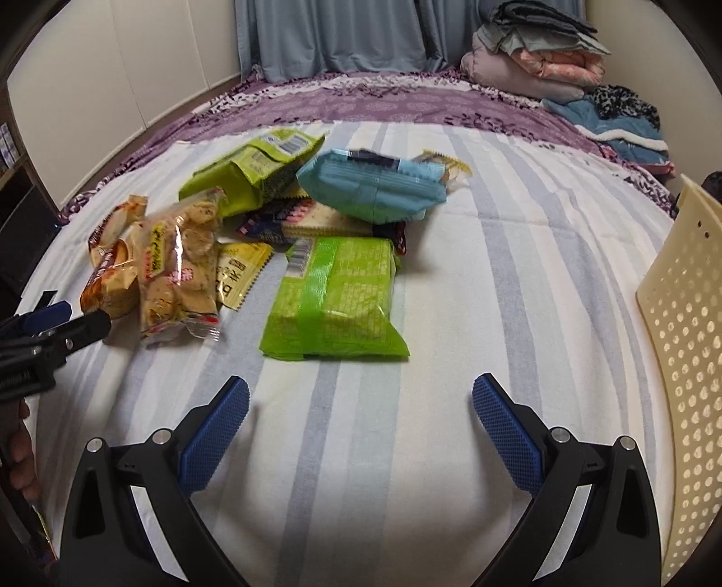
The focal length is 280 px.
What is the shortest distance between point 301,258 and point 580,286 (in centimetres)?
18.3

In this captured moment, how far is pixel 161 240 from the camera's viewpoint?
0.439 ft

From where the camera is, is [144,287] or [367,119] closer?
[144,287]

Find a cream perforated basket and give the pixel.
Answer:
(682, 361)

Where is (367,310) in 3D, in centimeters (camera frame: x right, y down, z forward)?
(0.3, 0.6, 12.5)

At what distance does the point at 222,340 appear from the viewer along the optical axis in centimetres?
14.6

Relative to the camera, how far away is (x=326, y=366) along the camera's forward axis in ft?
0.435

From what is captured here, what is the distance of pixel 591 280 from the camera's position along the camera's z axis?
0.147 metres

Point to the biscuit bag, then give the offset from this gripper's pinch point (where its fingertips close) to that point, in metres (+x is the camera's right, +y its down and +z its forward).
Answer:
(178, 271), offset (-0.102, -0.051, 0.001)

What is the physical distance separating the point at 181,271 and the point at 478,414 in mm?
164

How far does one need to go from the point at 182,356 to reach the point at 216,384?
0.116 ft

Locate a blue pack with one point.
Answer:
[375, 185]

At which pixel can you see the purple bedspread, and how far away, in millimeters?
(361,100), 694 millimeters

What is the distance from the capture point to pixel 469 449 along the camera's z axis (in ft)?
0.332

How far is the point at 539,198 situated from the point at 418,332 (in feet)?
0.620

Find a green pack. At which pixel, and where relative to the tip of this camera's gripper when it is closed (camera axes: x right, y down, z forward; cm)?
(336,300), offset (-1.2, -3.5, 0.1)

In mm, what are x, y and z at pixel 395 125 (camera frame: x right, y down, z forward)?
(54, -264, 365)

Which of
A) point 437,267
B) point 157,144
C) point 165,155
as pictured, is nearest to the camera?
point 437,267

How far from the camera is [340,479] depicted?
98 millimetres

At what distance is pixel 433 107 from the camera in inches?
25.39

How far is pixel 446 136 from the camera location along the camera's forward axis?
12.95 inches

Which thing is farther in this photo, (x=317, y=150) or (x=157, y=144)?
(x=157, y=144)
